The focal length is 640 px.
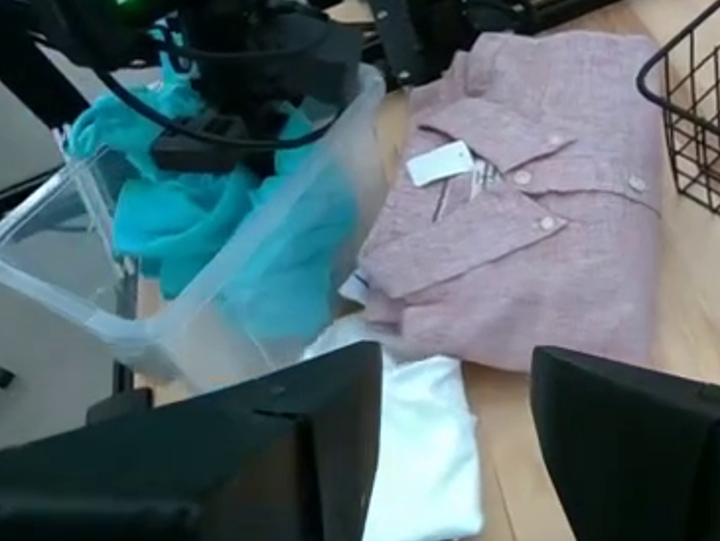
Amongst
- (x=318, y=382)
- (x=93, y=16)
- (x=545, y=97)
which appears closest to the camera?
(x=318, y=382)

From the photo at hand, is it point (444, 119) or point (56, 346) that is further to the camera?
point (56, 346)

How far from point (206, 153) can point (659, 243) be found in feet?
1.007

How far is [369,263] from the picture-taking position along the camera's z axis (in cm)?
44.3

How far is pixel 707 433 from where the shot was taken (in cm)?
6.0

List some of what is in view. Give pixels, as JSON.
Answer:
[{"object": "clear plastic bin", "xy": [64, 279]}]

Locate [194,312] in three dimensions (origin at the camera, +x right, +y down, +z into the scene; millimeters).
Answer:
(-96, 25, 379)

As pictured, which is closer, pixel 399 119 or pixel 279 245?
pixel 279 245

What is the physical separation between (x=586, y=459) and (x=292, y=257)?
37.1 cm

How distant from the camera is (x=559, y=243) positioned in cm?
42.8

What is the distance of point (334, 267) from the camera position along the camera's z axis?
0.495 metres

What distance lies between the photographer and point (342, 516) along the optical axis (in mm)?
77

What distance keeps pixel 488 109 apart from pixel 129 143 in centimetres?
27.4

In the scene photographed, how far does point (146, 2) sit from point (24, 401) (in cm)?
171.8

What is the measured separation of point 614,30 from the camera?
0.586 metres

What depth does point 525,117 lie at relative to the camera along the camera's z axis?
50.0 cm

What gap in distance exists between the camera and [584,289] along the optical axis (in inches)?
16.06

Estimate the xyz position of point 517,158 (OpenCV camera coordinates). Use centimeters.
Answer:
(11.9, -8.4, 47.4)
